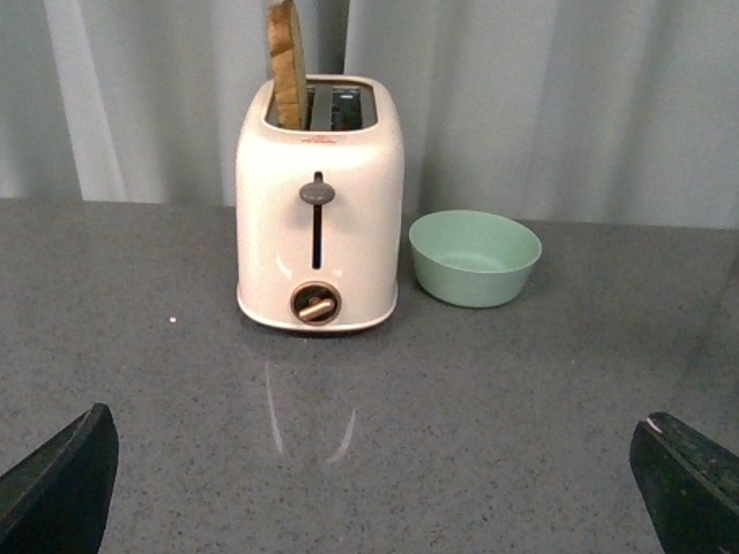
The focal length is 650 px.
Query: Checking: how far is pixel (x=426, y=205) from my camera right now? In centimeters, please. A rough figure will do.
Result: Its depth is about 78 centimeters.
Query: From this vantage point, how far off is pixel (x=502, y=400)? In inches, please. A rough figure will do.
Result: About 19 inches from the camera.
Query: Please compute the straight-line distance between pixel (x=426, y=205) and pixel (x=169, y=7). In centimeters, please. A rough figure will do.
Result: I get 36 centimeters.
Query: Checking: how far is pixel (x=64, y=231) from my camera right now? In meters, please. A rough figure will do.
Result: It's 0.69 meters away.
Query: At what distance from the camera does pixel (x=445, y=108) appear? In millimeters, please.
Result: Around 710 millimeters.
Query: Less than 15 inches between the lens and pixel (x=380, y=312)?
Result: no
